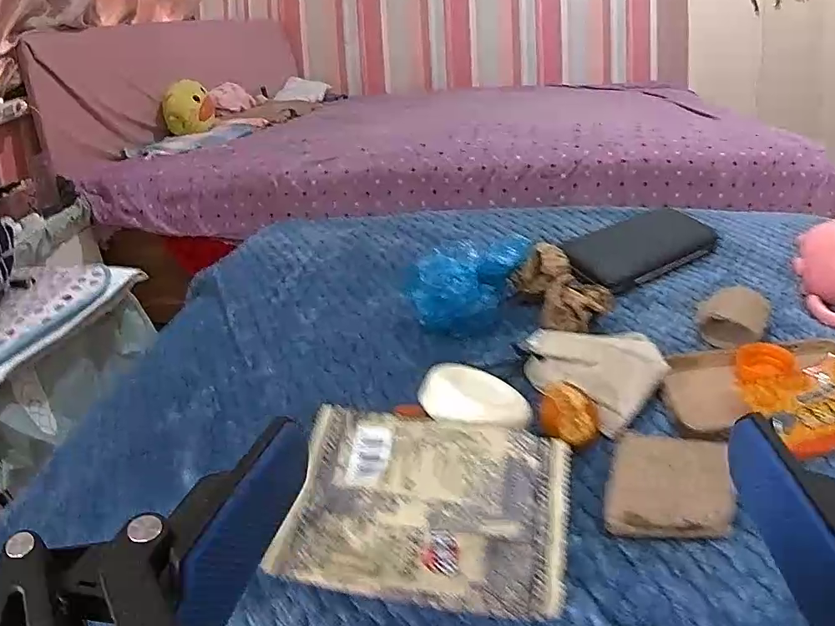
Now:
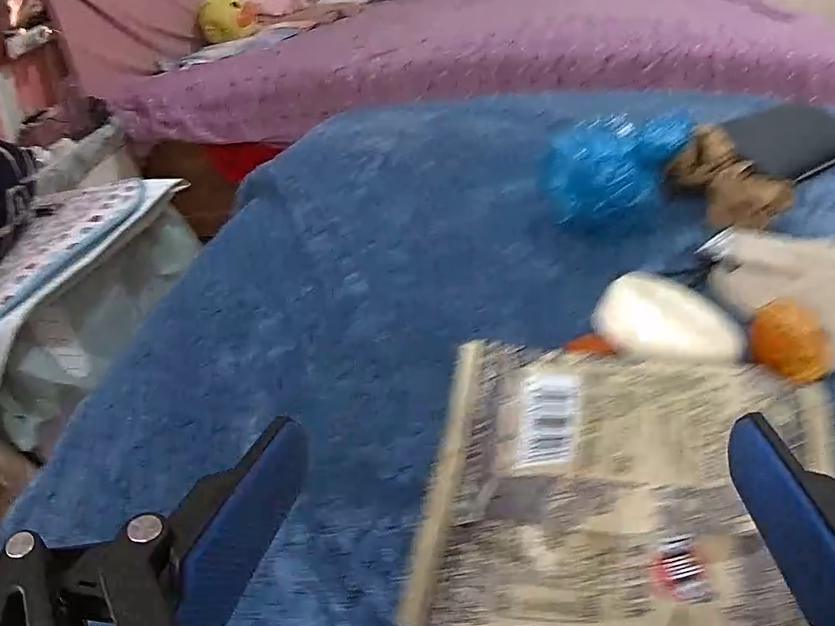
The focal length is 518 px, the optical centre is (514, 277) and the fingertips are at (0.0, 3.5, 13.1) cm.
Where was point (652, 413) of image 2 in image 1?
[432, 454]
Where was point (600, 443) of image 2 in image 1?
[396, 470]
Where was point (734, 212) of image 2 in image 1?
[558, 314]
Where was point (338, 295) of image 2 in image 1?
[256, 374]
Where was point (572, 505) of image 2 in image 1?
[374, 507]
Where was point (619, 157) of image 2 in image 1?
[463, 275]
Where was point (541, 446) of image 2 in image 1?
[361, 470]
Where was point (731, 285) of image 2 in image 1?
[539, 372]
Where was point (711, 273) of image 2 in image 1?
[526, 362]
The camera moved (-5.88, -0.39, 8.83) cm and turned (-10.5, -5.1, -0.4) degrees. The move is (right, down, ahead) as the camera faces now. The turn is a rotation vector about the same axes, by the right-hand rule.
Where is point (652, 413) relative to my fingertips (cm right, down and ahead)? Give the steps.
In image 1: (432, 454)
Lens distortion: small
Without the rotation = (432, 454) rotated by (10.5, 5.1, 0.4) degrees = (481, 352)
Parallax in x = 481 - 652 = -171 px
Pixels from centre = 481 - 514 = -33 px
Depth = (focal length · move right - pixels from centre · move ahead) / parallax = (518 · (-5.88) - (-33) · 8.83) / (-171) = (-3045.84 - (-291.39)) / (-171) = -2754.45 / (-171) = 16.1 cm
Right of the camera ≈ 4.5 cm
Down from the camera ≈ 4.5 cm
From the fingertips = (right, down, depth) - fingertips = (4.5, 4.5, 16.1) - (0.0, 3.5, 13.1) = (4.5, 1.0, 3.0) cm
If I closed now, would that point be between the fingertips? no
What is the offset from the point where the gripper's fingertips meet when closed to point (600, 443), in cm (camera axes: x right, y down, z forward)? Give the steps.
In image 1: (396, 470)
Lens distortion: too large to triangulate
Depth ≈ 14.7 cm
Right of the camera ≈ 2.6 cm
Down from the camera ≈ 4.9 cm
From the fingertips = (right, down, depth) - fingertips = (2.6, 4.9, 14.7) - (0.0, 3.5, 13.1) = (2.6, 1.4, 1.6) cm
If I closed now, would that point be between the fingertips? no
